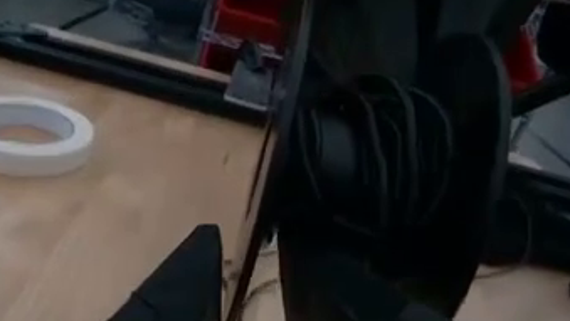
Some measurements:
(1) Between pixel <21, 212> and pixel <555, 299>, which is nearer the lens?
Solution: pixel <21, 212>
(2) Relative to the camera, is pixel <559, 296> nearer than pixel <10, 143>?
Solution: No
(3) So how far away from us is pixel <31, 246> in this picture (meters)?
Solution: 0.311
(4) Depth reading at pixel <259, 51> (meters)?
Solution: 0.770
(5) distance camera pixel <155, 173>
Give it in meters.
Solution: 0.445
